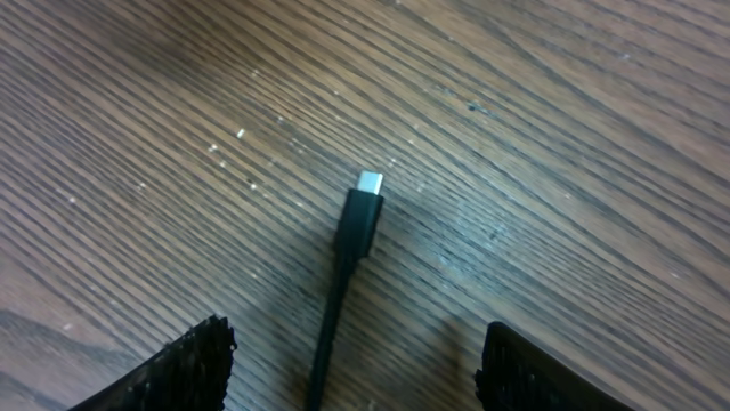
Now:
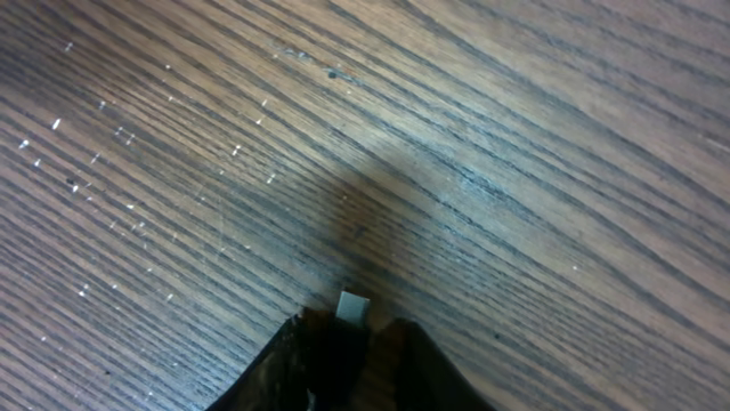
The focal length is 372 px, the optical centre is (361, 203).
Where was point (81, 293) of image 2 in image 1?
[253, 276]
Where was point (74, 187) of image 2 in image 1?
[252, 186]
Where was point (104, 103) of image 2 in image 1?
[281, 118]
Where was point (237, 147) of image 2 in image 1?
[393, 161]
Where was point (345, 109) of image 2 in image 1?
[482, 135]
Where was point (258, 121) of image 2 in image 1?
[410, 141]
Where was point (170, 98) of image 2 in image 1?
[337, 118]
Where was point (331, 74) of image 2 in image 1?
[470, 107]
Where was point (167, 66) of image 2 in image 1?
[335, 92]
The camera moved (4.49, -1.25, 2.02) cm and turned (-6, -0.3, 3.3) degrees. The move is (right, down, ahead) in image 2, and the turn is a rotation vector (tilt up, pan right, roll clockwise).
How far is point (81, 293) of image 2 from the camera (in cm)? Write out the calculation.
Same point in image 1: (253, 276)
Lens distortion: small
With the camera's turn undone = (253, 276) rotated by (6, 0.3, -3.3) degrees = (260, 242)
Shift in x = 260 - 81 = 179 px
Pixels from centre = 260 - 361 = -101 px
Depth = (focal length * move right - pixels from centre * move ahead) / shift = (372 * 4.49 - (-101) * 2.02) / 179 = (1670.28 - (-204.02)) / 179 = 1874.3 / 179 = 10.5 cm
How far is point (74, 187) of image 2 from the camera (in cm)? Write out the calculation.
Same point in image 1: (252, 186)
Lens distortion: small
With the camera's turn undone = (252, 186) rotated by (6, 0.3, -3.3) degrees = (251, 153)
Shift in x = 251 - 74 = 177 px
Pixels from centre = 251 - 361 = -110 px
Depth = (focal length * move right - pixels from centre * move ahead) / shift = (372 * 4.49 - (-110) * 2.02) / 177 = (1670.28 - (-222.2)) / 177 = 1892.48 / 177 = 10.7 cm
